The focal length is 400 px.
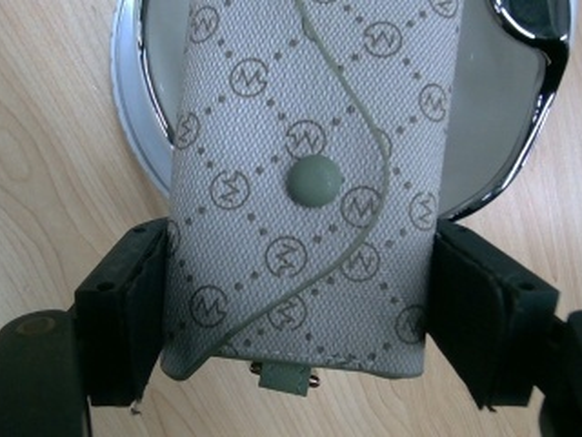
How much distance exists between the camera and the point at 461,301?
0.08m

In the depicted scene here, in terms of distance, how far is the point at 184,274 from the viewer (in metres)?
0.08

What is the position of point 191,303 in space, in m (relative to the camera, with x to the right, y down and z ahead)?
(-0.021, 0.018, 0.082)

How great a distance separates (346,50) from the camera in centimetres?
8.0

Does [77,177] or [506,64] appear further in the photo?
[77,177]

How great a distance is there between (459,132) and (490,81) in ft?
0.06

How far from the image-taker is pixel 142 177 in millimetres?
182

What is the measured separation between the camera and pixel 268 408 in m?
0.23

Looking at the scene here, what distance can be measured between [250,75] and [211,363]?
0.566 ft

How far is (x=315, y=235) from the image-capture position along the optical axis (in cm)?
8.1

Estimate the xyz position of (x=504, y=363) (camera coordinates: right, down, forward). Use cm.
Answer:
(3.6, 2.5, 7.0)

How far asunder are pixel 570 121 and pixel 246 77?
29.4 centimetres

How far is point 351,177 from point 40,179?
148 mm

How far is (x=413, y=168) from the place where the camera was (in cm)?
8.2

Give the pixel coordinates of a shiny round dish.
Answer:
[513,117]

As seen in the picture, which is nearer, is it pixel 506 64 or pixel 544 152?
pixel 506 64

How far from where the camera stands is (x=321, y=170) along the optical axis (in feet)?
0.26

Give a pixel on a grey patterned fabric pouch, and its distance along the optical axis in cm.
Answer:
(304, 182), 7.9 cm
